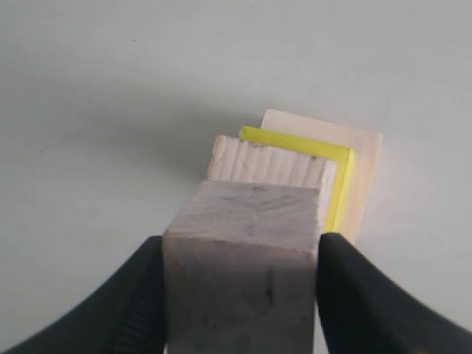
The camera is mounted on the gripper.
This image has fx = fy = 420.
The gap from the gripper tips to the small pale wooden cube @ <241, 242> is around 1.0in.
